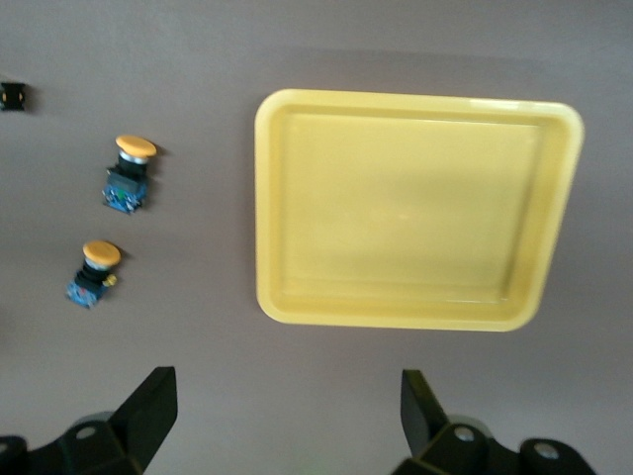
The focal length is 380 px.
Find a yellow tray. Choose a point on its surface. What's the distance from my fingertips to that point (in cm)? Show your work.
Where the fingertips would meet: pixel (293, 378), depth ~ 16.4 cm
Yellow tray: pixel (409, 210), depth ~ 44.2 cm
Ahead = object depth - fingertip depth = 44.2 - 16.4 = 27.8 cm
Right of the fingertips ~ 11.6 cm
Down from the fingertips ~ -9.3 cm
Total distance = sqrt(ahead**2 + right**2 + down**2) = sqrt(27.8**2 + 11.6**2 + (-9.3)**2) = 31.5 cm
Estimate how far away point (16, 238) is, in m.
0.461
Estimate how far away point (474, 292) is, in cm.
47.8
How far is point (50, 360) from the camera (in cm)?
52.1
